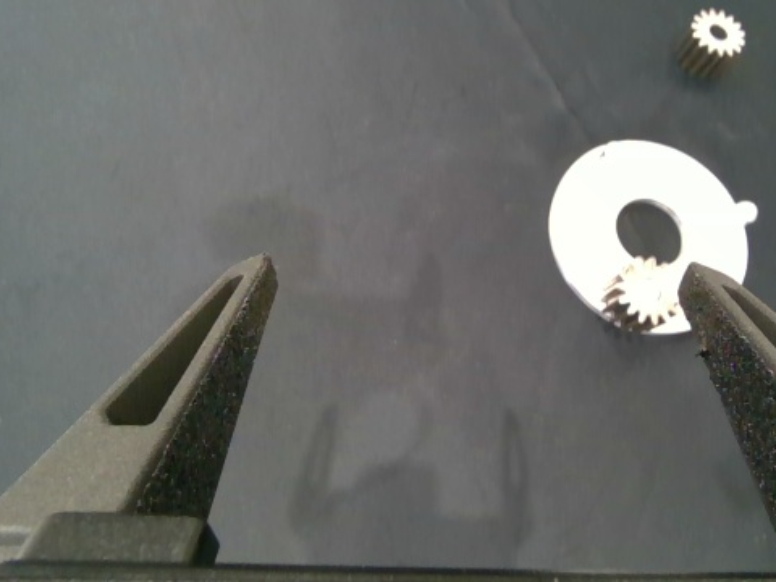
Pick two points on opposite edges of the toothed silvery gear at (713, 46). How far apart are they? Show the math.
Real size ≈ 4.0 cm
Edges: (687, 33), (736, 57)
Apparent size = sqrt((736 - 687)^2 + (57 - 33)^2) = 55 px
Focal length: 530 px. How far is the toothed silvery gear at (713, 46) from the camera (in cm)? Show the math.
Depth = focal length * real size / apparent size = 530 * 4.0 / 55 = 38.5 cm
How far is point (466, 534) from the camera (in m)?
0.286
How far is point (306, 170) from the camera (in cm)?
33.8
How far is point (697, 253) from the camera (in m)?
0.351
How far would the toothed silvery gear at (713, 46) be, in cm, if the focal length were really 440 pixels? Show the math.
Depth = focal length * real size / apparent size = 440 * 4.0 / 55 = 32.0 cm
